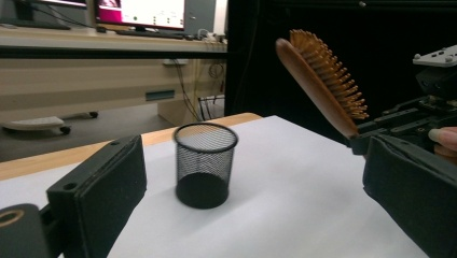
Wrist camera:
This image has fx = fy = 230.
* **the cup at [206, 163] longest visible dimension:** 5.0 inches
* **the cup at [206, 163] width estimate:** 2.8 inches
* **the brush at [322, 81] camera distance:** 10.1 inches
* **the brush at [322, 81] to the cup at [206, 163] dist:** 6.6 inches
